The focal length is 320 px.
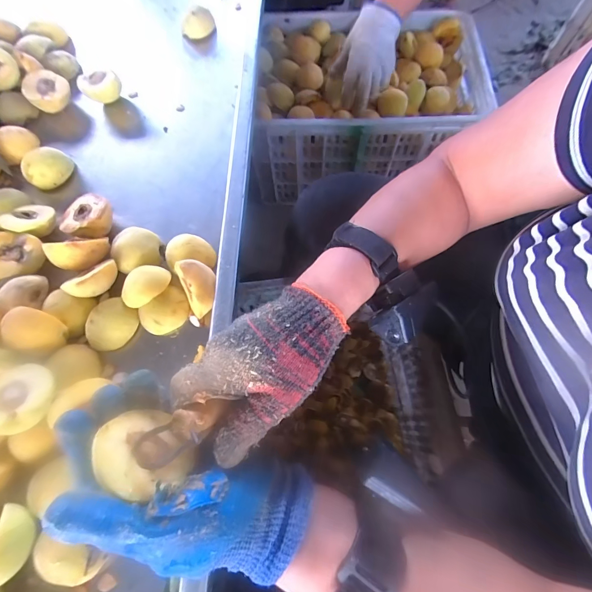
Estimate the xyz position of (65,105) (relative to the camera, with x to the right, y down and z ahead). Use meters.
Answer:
(-0.356, -0.294, 0.499)

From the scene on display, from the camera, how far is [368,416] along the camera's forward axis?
0.674 metres

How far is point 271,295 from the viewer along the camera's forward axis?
21.33 inches

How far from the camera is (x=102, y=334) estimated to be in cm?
35.7

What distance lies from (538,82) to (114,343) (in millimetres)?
451

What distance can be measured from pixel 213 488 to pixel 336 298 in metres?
0.143

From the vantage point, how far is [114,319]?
14.24 inches

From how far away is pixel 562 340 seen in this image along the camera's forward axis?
23.4 cm

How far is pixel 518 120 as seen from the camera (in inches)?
9.45

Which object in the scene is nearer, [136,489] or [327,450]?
[136,489]

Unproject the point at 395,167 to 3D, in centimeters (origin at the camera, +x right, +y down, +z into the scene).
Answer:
(24.0, -31.0, 78.1)

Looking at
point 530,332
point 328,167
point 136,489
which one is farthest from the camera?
point 328,167

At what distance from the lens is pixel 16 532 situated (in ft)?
0.910

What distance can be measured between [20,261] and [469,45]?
923 millimetres

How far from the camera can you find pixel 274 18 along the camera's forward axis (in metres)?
0.749

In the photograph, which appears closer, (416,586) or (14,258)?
(416,586)

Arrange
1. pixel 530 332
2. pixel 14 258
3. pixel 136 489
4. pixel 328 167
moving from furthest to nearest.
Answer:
pixel 328 167, pixel 14 258, pixel 530 332, pixel 136 489

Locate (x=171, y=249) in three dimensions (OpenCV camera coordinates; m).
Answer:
(-0.148, -0.056, 0.384)

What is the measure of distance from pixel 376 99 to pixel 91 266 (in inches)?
25.53

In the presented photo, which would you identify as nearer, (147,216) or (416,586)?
(416,586)

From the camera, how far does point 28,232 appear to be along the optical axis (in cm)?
39.7

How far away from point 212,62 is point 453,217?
1.645ft

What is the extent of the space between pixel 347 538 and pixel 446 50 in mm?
978
